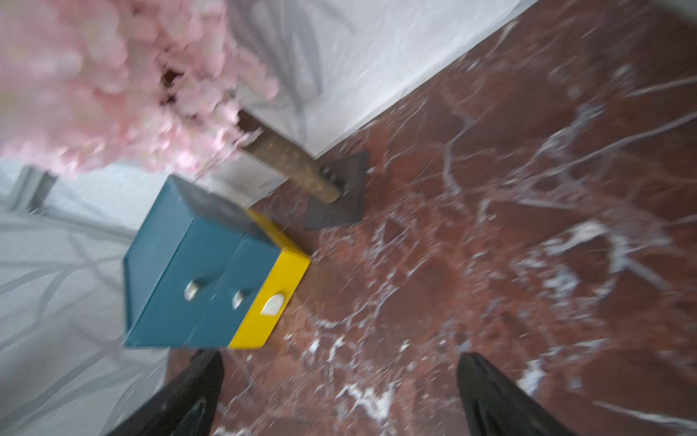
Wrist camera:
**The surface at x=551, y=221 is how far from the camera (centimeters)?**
about 29.0 cm

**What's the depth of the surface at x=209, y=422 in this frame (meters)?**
about 0.084 m

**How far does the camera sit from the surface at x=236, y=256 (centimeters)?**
about 36.9 cm

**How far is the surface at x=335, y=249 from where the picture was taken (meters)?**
about 0.453 m

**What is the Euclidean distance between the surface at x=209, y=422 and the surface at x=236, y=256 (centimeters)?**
about 31.0 cm

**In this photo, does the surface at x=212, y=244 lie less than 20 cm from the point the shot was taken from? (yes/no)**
no

